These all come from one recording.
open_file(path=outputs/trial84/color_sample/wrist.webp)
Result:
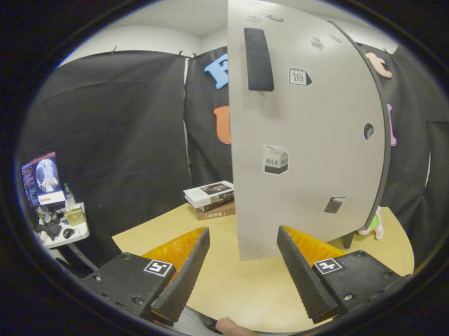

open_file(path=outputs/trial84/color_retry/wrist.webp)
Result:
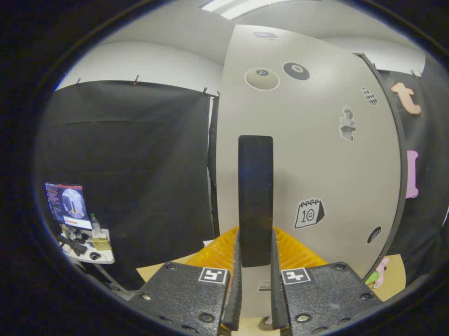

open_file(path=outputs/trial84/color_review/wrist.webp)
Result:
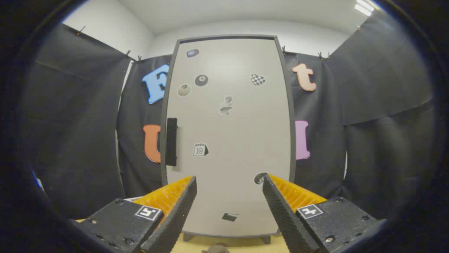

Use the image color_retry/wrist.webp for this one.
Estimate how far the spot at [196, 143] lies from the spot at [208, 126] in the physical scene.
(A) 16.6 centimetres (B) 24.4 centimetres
B
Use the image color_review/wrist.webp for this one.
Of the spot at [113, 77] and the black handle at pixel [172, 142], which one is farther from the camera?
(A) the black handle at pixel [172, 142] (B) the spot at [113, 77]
B
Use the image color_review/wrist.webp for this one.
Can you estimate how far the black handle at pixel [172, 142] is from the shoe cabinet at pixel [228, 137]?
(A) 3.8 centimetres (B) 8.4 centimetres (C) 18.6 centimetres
C
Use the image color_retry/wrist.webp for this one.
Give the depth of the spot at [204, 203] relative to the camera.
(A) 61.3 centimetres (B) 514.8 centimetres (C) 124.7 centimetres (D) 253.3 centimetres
C
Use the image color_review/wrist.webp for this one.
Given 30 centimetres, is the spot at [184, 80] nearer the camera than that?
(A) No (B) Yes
A
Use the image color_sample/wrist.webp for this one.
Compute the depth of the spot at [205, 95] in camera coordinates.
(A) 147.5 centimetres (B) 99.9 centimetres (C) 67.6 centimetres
B
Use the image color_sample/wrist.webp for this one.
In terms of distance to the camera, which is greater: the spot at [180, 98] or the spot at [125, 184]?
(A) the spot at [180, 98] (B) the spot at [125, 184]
A
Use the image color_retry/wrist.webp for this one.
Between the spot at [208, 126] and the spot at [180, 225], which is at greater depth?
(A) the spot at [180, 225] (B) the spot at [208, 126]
B
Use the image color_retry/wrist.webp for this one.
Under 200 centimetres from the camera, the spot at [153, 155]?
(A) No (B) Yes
B
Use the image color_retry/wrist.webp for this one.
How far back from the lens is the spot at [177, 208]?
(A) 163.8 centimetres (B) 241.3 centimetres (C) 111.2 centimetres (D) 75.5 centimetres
C
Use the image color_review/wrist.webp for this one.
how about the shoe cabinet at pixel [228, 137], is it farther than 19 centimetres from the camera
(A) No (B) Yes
B
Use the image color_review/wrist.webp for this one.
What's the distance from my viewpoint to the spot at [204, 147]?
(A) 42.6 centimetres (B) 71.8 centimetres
A
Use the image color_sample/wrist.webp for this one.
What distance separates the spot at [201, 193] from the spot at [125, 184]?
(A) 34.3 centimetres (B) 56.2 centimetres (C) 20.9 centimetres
B
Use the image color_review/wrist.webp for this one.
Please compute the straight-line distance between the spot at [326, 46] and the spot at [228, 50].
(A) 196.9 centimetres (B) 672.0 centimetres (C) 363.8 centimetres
A
